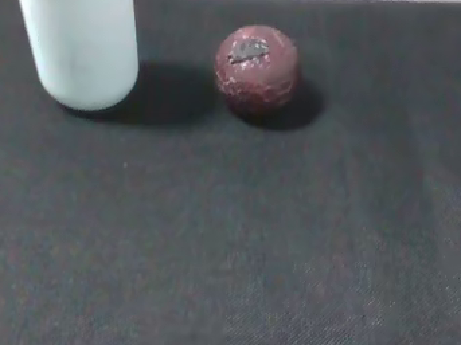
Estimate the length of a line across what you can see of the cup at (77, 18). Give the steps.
Actual span ~ 6.6 cm
Edges: (25, 23), (133, 13)
Span in pixels = sqrt((133 - 25)**2 + (23 - 13)**2) = 108 px
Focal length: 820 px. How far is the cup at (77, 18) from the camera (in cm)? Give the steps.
Distance from the camera = focal length * actual span / span in pixels = 820 * 6.6 / 108 = 50.1 cm
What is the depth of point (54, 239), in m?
0.476
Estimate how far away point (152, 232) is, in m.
0.482
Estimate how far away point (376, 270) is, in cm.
47.0
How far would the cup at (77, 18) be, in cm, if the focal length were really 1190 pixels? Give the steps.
Distance from the camera = focal length * actual span / span in pixels = 1190 * 6.6 / 108 = 72.7 cm
